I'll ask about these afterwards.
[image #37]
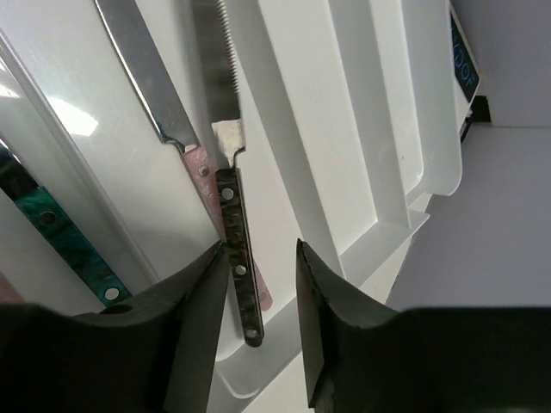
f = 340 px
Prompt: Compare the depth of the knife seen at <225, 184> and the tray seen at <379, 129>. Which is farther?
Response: tray

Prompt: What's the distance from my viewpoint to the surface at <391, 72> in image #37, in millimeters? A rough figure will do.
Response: 270

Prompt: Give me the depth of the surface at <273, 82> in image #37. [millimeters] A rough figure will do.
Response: 186

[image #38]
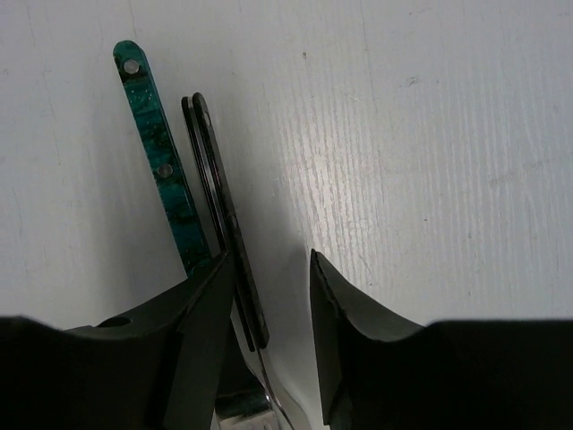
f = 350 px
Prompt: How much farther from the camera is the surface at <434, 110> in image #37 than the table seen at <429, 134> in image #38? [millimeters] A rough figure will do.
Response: 124

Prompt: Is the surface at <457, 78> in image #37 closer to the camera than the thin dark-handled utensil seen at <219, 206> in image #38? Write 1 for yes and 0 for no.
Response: 0

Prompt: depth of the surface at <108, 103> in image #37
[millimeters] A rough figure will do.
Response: 151

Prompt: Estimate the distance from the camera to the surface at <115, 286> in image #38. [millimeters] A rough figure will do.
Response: 160

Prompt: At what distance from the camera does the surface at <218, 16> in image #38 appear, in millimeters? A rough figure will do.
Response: 153

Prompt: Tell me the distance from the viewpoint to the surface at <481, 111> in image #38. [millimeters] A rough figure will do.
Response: 166

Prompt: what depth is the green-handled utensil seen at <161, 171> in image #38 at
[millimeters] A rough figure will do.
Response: 149

